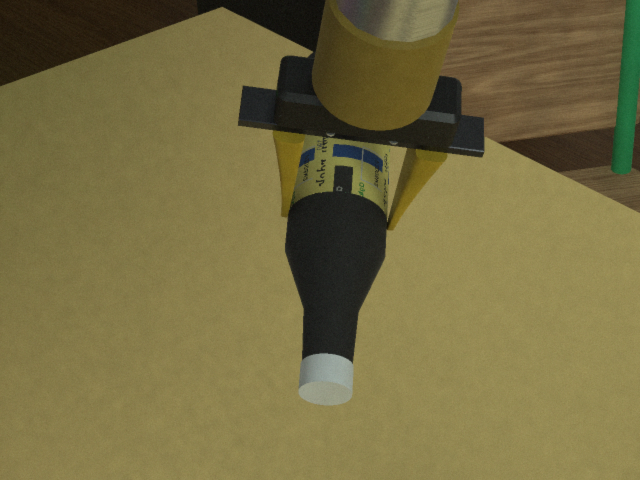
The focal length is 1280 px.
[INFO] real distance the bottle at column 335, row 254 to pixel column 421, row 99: 0.129 meters
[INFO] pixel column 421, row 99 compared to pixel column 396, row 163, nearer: pixel column 421, row 99
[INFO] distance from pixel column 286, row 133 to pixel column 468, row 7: 1.001 meters
